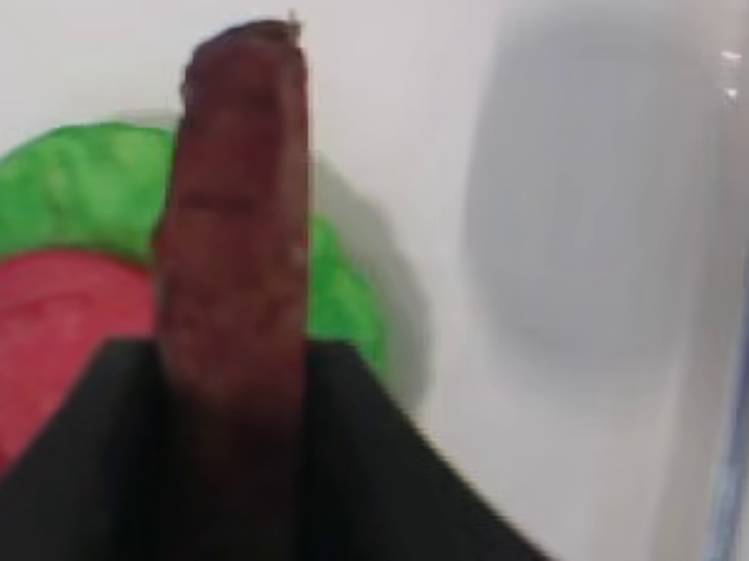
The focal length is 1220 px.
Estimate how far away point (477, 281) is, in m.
0.29
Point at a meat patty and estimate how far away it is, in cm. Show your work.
Location: (234, 231)
Opposite edges: (172, 413), (300, 416)
Size in pixels = √((300 − 172)² + (416 − 413)²) = 128 px
Real size ≈ 1.1 cm
Distance from the camera = focal length × real size ÷ size in pixels = 1220 × 1.1 ÷ 128 = 10.5 cm
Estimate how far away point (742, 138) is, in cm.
26.5
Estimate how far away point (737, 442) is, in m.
0.27
